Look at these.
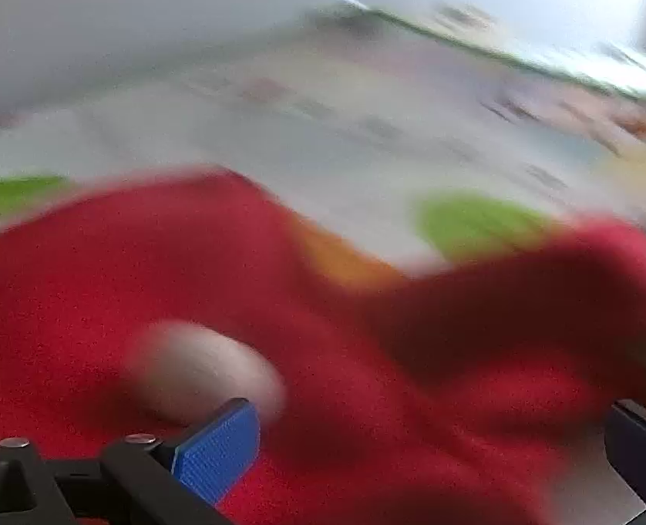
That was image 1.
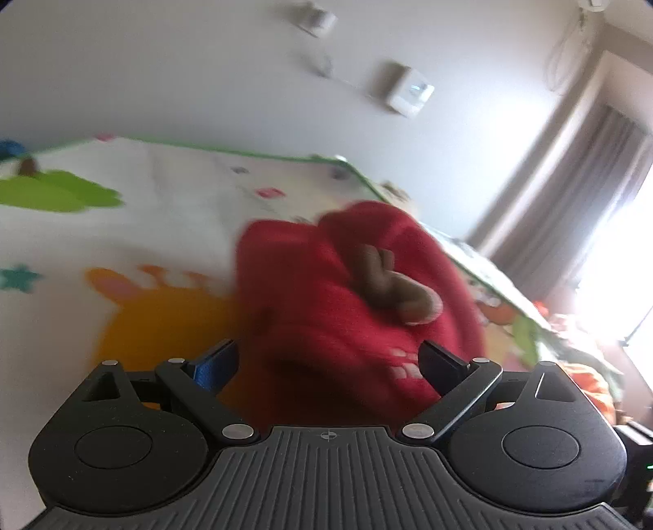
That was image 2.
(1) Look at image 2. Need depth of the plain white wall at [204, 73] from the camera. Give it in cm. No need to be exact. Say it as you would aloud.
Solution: sixty-two centimetres
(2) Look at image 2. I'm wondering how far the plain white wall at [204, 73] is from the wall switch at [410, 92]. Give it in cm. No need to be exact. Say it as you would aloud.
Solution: sixty-five centimetres
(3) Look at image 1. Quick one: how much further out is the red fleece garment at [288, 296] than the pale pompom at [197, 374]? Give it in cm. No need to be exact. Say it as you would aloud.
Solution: seven centimetres
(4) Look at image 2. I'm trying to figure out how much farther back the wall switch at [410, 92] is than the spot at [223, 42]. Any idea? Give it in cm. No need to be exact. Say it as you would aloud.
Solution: twenty-nine centimetres
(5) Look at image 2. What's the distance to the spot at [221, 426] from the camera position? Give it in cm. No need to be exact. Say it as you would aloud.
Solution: six centimetres
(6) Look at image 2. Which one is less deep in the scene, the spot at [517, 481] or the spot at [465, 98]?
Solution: the spot at [517, 481]
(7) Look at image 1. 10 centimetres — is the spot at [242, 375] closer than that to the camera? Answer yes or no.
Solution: no
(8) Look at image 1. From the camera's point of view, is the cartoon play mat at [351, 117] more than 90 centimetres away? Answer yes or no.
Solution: no
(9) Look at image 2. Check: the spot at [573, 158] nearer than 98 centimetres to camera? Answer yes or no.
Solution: no
